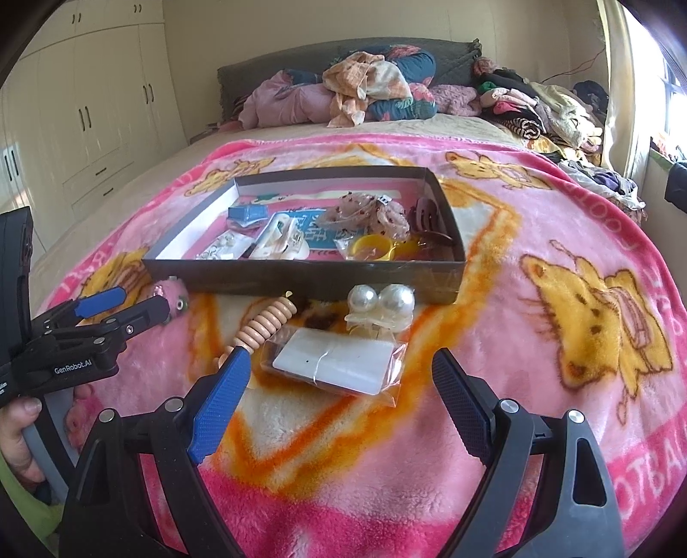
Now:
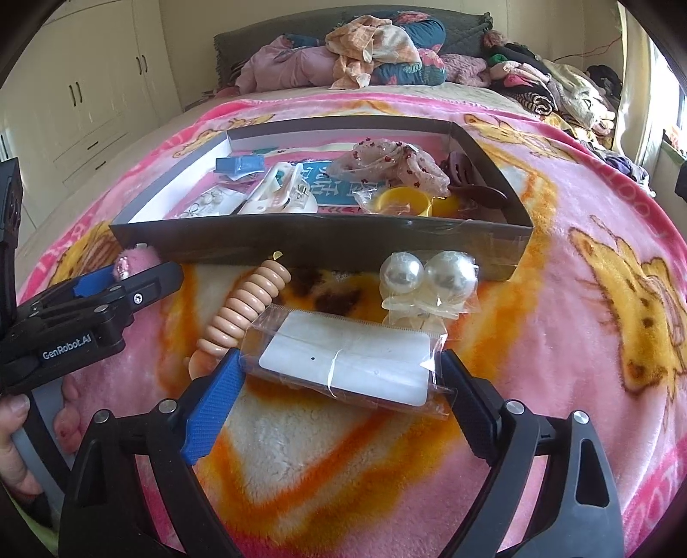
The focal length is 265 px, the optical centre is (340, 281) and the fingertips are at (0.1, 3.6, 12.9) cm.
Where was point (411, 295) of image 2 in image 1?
[366, 314]
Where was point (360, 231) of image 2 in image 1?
[337, 272]
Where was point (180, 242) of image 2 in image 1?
[202, 277]
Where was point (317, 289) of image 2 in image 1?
[306, 312]
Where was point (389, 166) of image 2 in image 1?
[363, 218]
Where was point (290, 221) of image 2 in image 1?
[286, 266]
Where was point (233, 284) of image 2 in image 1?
[247, 309]
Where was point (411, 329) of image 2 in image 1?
[371, 338]
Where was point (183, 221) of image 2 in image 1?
[204, 262]
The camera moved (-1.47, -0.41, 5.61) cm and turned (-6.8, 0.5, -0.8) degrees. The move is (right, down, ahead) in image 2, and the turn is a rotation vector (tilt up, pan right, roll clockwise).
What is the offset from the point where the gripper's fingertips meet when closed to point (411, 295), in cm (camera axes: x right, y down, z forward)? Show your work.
In image 1: (366, 314)
Lens distortion: small
With the camera's turn undone = (366, 314) rotated by (6.8, -0.5, 0.8) degrees = (363, 283)
Disparity in x = 363 - 411 = -48 px
Pixels from centre = 363 - 340 = 23 px
Depth = (focal length * move right - pixels from centre * move ahead) / disparity = (265 * (-1.47) - 23 * 5.61) / (-48) = (-389.55 - 129.03) / (-48) = -518.58 / (-48) = 10.8 cm
Right of the camera = (x - centre x) * depth / focal length = (411 - 340) * 10.8 / 265 = 2.9 cm
Down from the camera = (y - centre y) * depth / focal length = (295 - 281) * 10.8 / 265 = 0.6 cm
From the fingertips = (right, down, depth) - fingertips = (2.9, 0.6, 10.8) - (0.1, 3.6, 12.9) = (2.8, -3.0, -2.1) cm
Between the fingers? no
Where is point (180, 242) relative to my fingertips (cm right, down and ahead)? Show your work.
In image 1: (202, 277)
Lens distortion: too large to triangulate
Estimated depth ~ 15.1 cm
Right of the camera ~ -10.6 cm
Down from the camera ~ -2.6 cm
From the fingertips = (right, down, depth) - fingertips = (-10.6, -2.6, 15.1) - (0.1, 3.6, 12.9) = (-10.7, -6.2, 2.2) cm
Between the fingers? no
